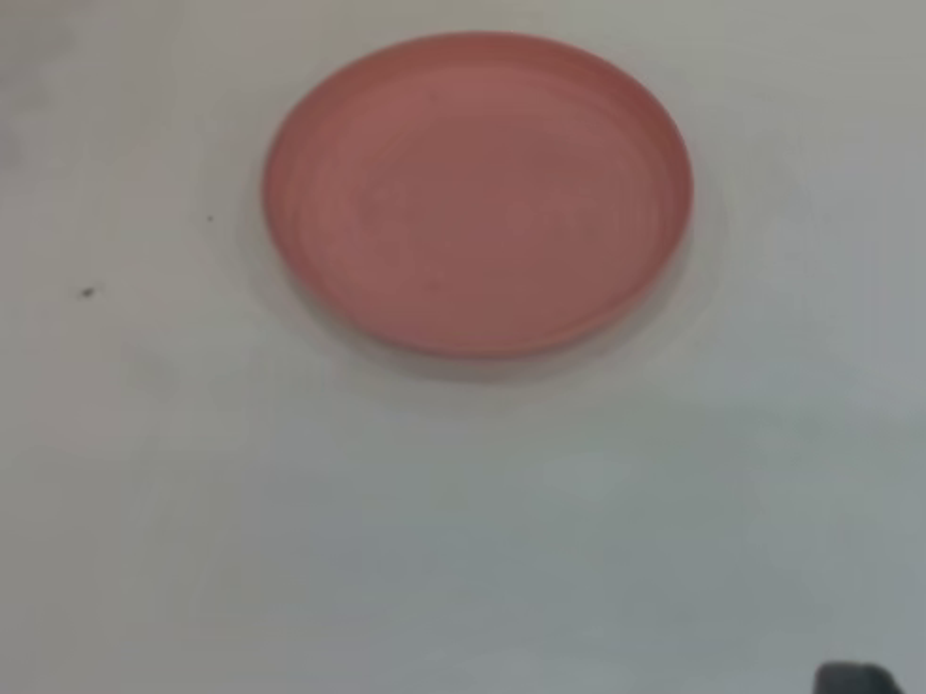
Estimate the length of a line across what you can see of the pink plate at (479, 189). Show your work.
Physical size ≈ 20.5 cm
Opposite edges: (263, 194), (691, 194)
Size in pixels = 691 - 263 = 428 px
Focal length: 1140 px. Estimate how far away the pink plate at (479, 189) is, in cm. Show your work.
Depth = focal length · physical size / size in pixels = 1140 · 20.5 / 428 = 54.6 cm
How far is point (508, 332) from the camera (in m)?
0.521
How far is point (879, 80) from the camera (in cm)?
62.6
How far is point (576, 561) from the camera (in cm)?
46.8
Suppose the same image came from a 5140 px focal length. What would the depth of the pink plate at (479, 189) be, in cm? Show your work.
Depth = focal length · physical size / size in pixels = 5140 · 20.5 / 428 = 246.2 cm
